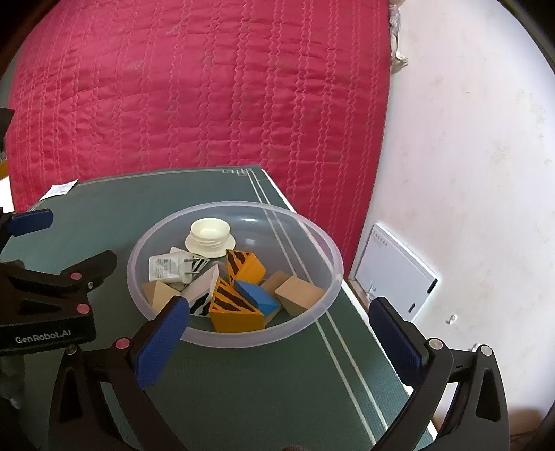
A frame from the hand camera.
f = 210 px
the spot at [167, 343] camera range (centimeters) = 8
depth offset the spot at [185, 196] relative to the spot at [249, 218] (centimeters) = 9
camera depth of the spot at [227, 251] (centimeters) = 22
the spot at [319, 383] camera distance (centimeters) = 13
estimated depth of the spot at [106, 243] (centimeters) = 24
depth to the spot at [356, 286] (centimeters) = 104
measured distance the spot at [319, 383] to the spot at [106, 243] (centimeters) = 33
